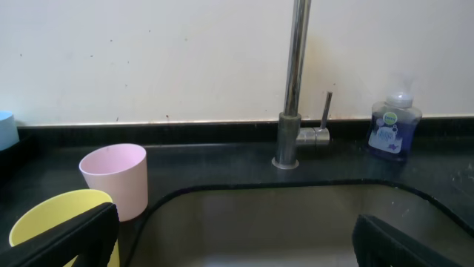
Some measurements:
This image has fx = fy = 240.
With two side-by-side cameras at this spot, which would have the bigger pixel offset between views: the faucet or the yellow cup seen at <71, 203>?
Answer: The yellow cup
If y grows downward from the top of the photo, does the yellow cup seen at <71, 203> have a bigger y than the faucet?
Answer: Yes
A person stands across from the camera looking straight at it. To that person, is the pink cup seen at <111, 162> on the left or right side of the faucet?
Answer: Right
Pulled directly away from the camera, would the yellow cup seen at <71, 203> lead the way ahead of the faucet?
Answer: No
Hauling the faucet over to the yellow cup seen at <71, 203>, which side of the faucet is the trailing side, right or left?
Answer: Right
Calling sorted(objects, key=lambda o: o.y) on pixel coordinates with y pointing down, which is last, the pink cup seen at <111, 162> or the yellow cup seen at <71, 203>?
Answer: The yellow cup
